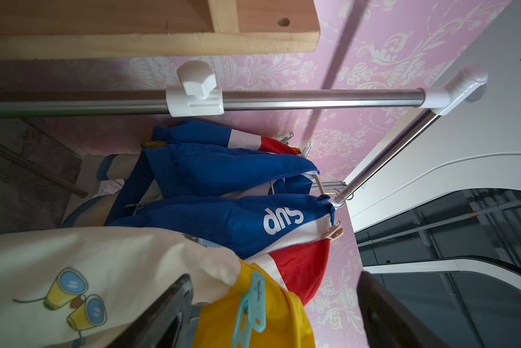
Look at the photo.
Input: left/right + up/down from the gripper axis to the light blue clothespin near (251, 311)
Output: left 18 mm; down 64 mm
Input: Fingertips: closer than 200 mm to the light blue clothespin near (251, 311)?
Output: yep
